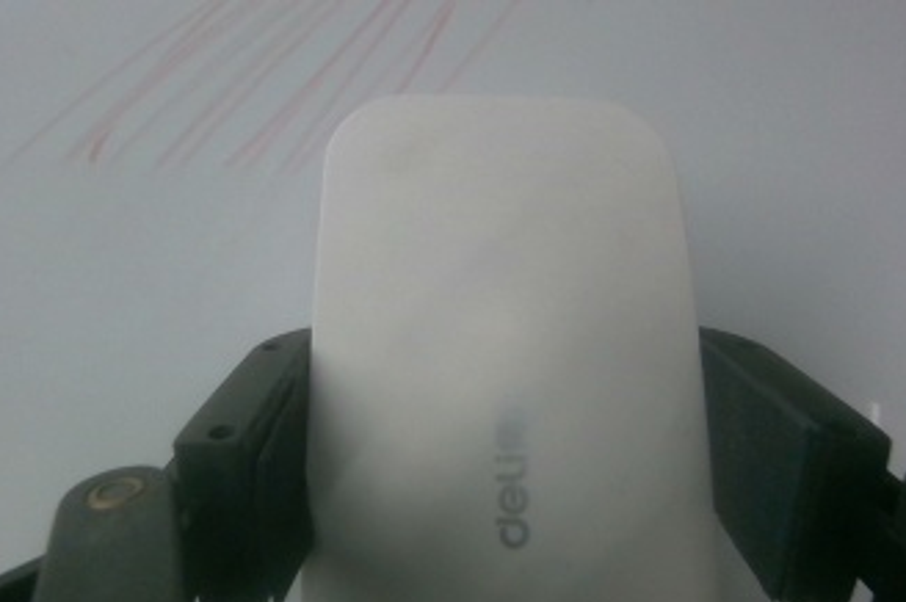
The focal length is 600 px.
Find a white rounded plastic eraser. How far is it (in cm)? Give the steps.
Pixel: (506, 462)
Endpoints: (313, 379), (700, 379)
Span in pixels = 700 - 313 = 387 px
True span ~ 5.9 cm
Distance = focal length * true span / span in pixels = 600 * 5.9 / 387 = 9.1 cm
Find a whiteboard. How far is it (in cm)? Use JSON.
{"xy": [92, 133], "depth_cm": 12.8}
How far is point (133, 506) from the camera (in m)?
0.063
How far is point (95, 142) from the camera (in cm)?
12.7
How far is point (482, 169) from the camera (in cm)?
9.8
